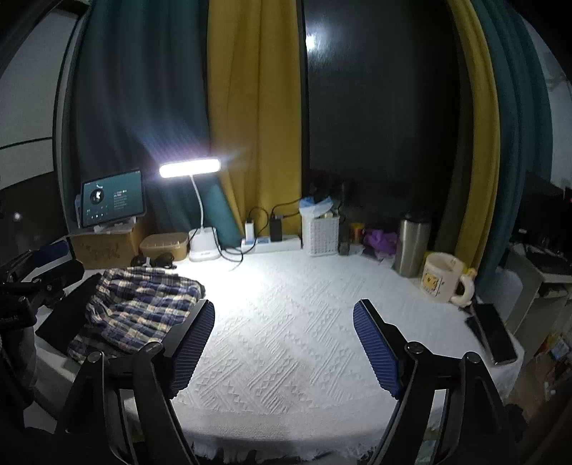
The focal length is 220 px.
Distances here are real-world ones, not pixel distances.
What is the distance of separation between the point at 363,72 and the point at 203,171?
0.620 meters

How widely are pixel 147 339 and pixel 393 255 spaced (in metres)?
0.647

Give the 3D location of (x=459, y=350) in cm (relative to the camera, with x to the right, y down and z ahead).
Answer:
(31.7, 19.3, 26.9)

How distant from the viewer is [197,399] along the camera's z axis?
24.4 cm

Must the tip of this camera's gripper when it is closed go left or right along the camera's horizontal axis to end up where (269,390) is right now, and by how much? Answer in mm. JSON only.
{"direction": "left", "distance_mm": 24}

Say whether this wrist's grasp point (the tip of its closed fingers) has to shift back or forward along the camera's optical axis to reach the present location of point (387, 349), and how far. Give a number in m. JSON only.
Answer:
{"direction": "back", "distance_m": 0.057}

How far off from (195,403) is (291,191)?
1.932ft

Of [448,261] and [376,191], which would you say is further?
[376,191]

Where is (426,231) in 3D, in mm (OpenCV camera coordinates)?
(339, -30, 447)

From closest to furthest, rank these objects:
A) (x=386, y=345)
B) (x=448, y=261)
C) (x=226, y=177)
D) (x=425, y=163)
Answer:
(x=386, y=345), (x=448, y=261), (x=226, y=177), (x=425, y=163)

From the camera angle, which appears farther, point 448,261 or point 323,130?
point 323,130

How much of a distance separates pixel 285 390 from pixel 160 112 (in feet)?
2.437

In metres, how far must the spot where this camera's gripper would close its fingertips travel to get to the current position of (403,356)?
0.077

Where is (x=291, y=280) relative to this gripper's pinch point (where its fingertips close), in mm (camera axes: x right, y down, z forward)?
(17, 53, 414)

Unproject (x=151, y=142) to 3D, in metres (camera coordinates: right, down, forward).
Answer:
(-0.408, -0.312, 0.530)

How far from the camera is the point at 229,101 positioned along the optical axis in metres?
0.479

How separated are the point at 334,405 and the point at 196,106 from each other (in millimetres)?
692

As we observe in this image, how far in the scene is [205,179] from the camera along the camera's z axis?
1.839 ft

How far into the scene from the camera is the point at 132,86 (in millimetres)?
438

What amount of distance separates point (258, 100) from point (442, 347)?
2.428 ft

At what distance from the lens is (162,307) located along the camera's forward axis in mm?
388

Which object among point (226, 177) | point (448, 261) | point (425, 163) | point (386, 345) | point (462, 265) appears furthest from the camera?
point (425, 163)

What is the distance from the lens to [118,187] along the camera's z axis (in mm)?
558

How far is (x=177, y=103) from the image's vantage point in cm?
46.9

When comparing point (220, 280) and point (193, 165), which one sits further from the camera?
point (220, 280)

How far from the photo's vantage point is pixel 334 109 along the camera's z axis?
23.92 inches

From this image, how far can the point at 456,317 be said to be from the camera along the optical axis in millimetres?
344
